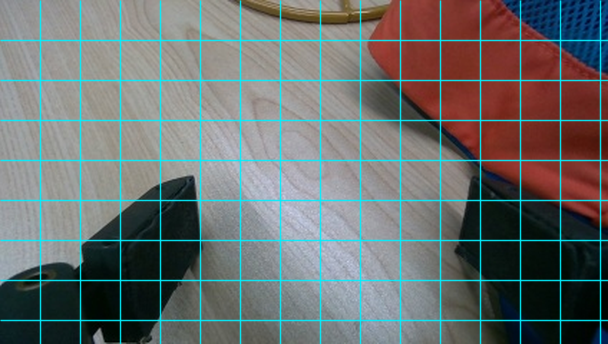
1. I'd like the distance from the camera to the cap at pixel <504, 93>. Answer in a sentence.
The estimated depth of the cap at pixel <504, 93> from the camera is 10 cm.
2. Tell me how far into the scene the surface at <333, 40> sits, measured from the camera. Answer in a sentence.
The camera's distance to the surface at <333, 40> comes out to 14 cm.
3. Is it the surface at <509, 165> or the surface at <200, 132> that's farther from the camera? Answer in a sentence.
As for the surface at <509, 165> and the surface at <200, 132>, the farther away is the surface at <200, 132>.
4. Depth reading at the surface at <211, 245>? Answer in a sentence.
From the lens, the surface at <211, 245> is about 10 cm away.
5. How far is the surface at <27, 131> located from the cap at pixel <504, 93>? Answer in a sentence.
From the surface at <27, 131> to the cap at pixel <504, 93> it is 17 cm.
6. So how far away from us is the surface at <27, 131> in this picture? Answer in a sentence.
The image puts the surface at <27, 131> at a depth of 12 cm.
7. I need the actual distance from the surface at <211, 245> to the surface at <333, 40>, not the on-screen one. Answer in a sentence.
The surface at <211, 245> and the surface at <333, 40> sit about 11 cm from each other.
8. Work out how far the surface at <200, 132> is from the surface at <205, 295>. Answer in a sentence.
The Euclidean distance from the surface at <200, 132> to the surface at <205, 295> measures 6 cm.
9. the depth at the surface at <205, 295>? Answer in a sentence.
The camera's distance to the surface at <205, 295> comes out to 9 cm.
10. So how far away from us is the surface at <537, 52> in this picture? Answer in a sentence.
From where the picture was taken, the surface at <537, 52> is about 9 cm away.
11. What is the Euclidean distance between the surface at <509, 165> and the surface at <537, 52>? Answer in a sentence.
Measured in 3D, the distance from the surface at <509, 165> to the surface at <537, 52> is 3 cm.
